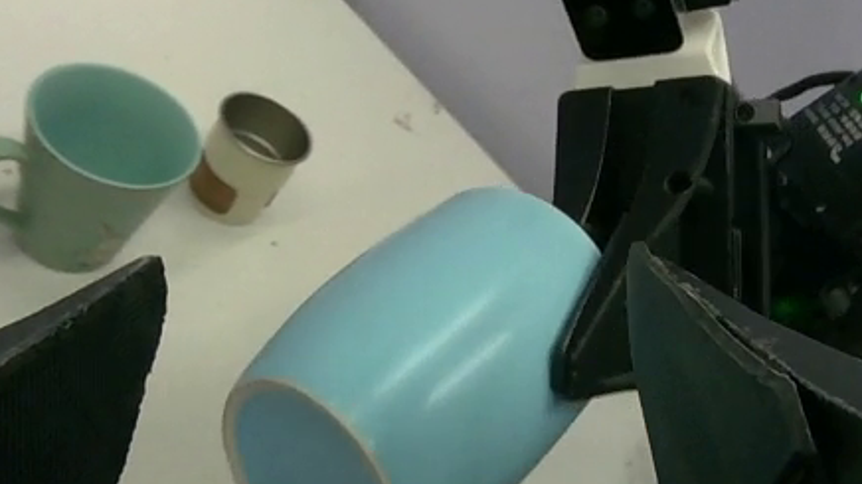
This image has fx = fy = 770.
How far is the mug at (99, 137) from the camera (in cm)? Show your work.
Real size ≈ 12.7 cm
Edge pixels: (14, 231), (150, 83)
Apparent size = √((150 − 14)² + (231 − 83)²) = 201 px
Depth = focal length × real size / apparent size = 770 × 12.7 / 201 = 48.7 cm
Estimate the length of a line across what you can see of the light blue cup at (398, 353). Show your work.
Real size ≈ 7.2 cm
Edge pixels: (331, 281), (517, 480)
Apparent size = √((517 − 331)² + (480 − 281)²) = 272 px
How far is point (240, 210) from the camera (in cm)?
61.0
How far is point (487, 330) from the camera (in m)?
0.20
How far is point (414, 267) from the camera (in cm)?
21.2
